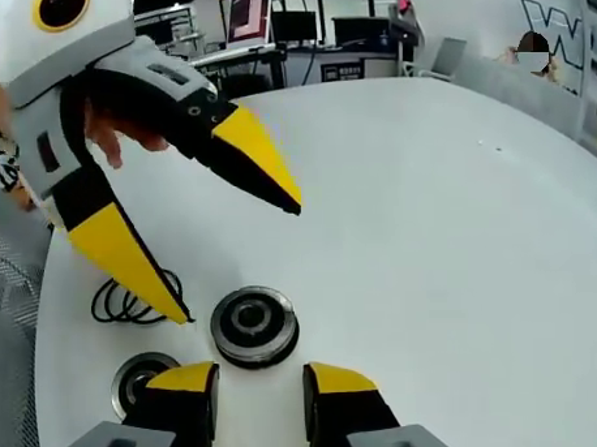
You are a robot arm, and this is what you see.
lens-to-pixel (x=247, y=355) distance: 4.4 inches
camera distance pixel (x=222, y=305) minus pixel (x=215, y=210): -3.7 inches
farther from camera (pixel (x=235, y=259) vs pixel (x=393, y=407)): Pixel (x=235, y=259)
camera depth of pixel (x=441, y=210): 8.8 inches
